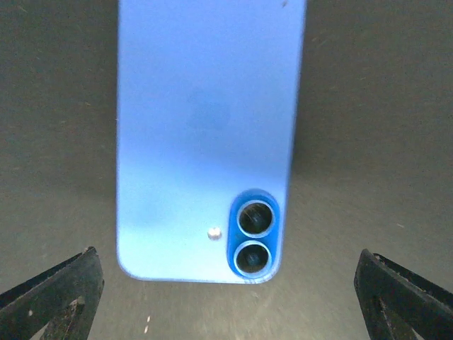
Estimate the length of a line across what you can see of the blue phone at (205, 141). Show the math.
Real size ~ 6.8 cm
Edge pixels: (117, 140), (293, 142)
Apparent size = sqrt((293 - 117)**2 + (142 - 140)**2) = 176 px
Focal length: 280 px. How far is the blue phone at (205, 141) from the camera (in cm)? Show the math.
Depth = focal length * real size / apparent size = 280 * 6.8 / 176 = 10.8 cm
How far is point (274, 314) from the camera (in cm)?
12.9
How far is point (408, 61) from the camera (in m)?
0.11
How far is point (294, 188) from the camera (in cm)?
11.9
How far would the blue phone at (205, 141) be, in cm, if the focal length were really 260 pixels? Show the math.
Depth = focal length * real size / apparent size = 260 * 6.8 / 176 = 10.0 cm
